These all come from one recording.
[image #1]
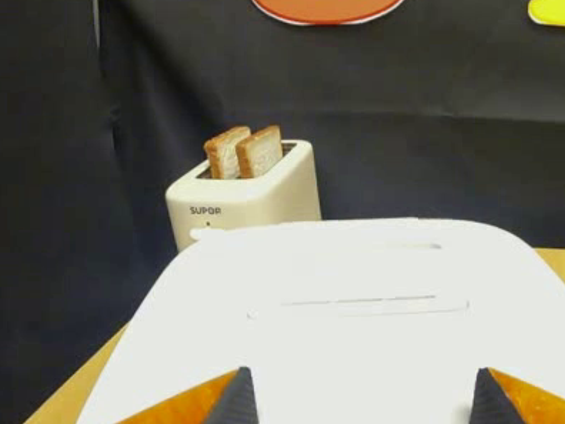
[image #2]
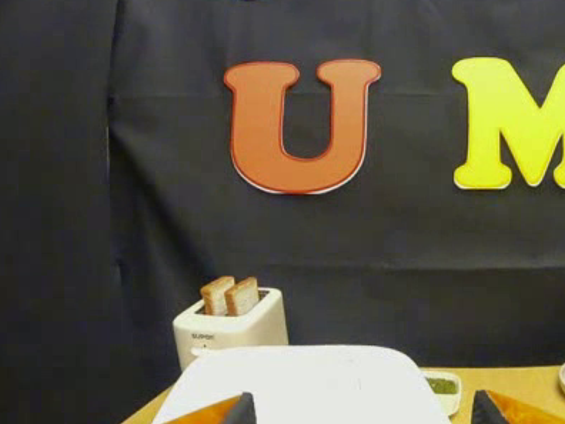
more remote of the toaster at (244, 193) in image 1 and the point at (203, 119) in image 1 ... the point at (203, 119) in image 1
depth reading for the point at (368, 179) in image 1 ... 27.0 in
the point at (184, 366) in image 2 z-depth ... 23.4 in
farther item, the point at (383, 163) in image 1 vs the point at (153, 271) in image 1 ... the point at (153, 271) in image 1
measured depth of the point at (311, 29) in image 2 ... 33.0 in
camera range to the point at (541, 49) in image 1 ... 21.2 in
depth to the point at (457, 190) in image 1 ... 25.9 in
